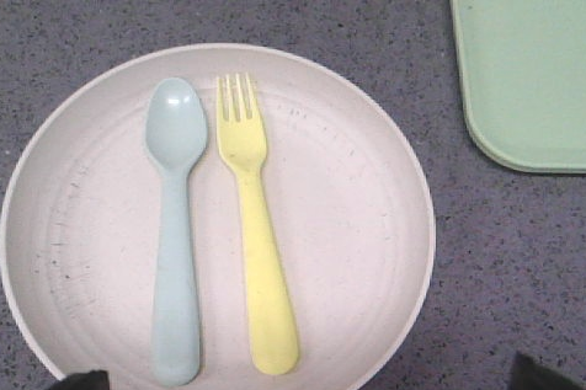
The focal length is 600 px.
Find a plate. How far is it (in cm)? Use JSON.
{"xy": [344, 177], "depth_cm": 32.1}
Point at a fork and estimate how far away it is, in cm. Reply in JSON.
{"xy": [241, 142], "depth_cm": 32.0}
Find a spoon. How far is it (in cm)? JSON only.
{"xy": [176, 129], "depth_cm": 31.6}
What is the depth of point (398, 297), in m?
0.29
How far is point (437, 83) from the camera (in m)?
0.35
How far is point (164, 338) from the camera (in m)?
0.28
